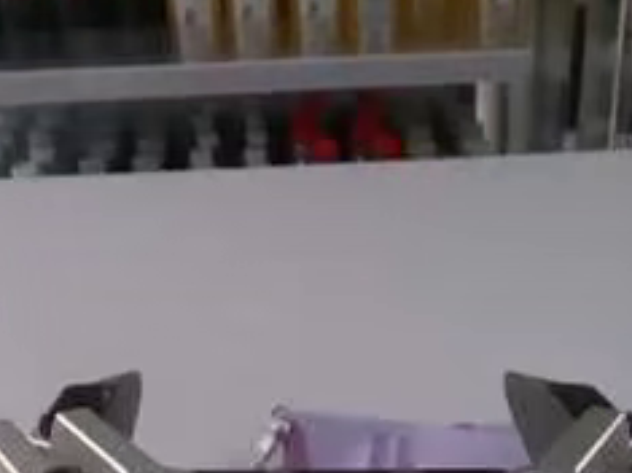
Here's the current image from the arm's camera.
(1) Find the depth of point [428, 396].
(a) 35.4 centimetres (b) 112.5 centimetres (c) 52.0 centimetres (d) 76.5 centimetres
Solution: (a)
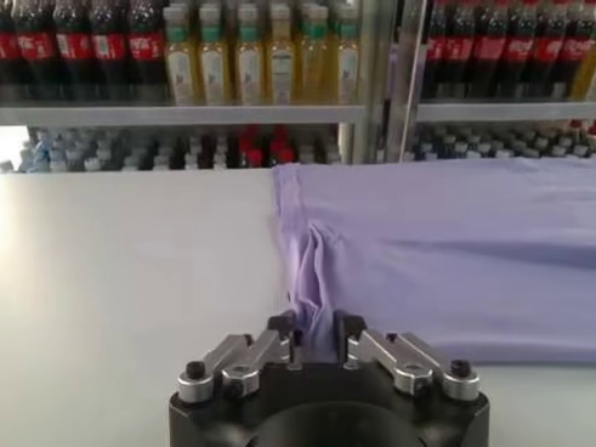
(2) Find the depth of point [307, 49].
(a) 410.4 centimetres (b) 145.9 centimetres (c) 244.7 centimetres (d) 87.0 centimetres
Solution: (d)
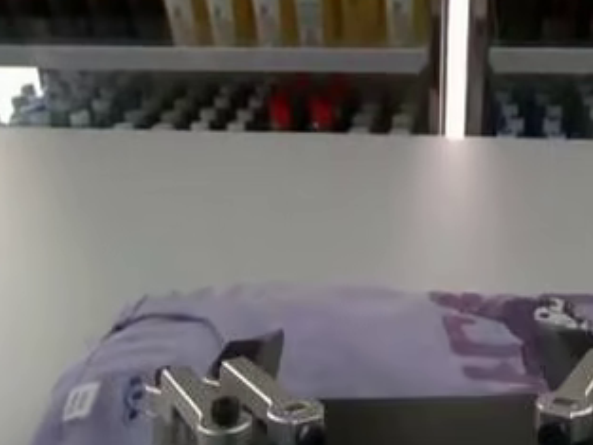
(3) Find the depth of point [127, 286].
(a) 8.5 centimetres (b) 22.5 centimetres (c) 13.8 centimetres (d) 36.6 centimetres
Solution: (d)
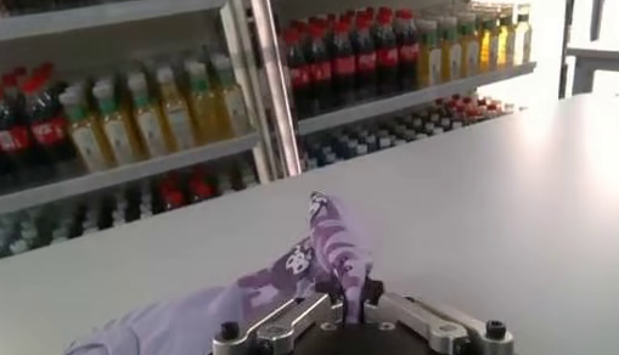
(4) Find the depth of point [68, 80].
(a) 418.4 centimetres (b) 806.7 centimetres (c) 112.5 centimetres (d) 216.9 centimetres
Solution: (c)
